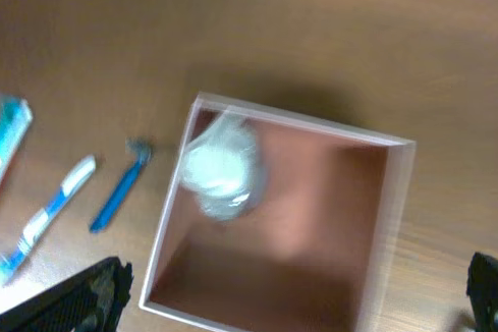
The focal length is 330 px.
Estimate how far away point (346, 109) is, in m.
0.391
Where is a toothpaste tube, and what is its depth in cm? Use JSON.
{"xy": [13, 118], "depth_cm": 40.6}
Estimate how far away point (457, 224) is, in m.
0.365
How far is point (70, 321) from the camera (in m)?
0.073
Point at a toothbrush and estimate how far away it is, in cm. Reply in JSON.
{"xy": [1, 269], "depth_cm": 38.3}
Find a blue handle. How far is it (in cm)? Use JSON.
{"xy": [101, 220], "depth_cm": 38.2}
